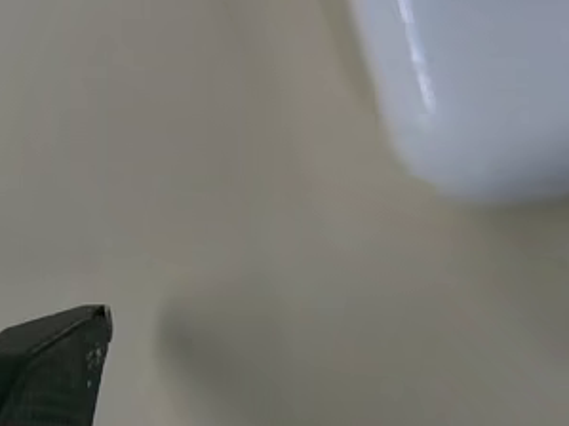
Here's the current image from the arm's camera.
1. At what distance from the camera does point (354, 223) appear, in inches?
4.5 inches
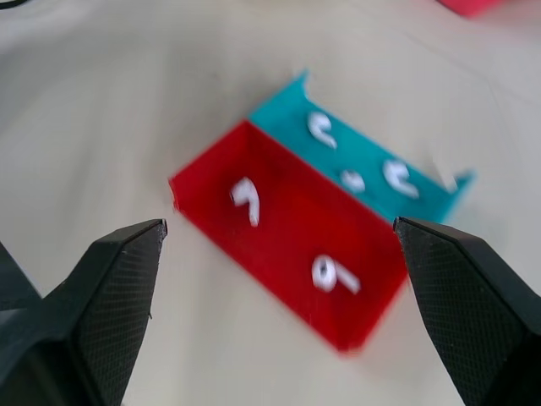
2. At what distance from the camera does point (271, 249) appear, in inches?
8.9 inches
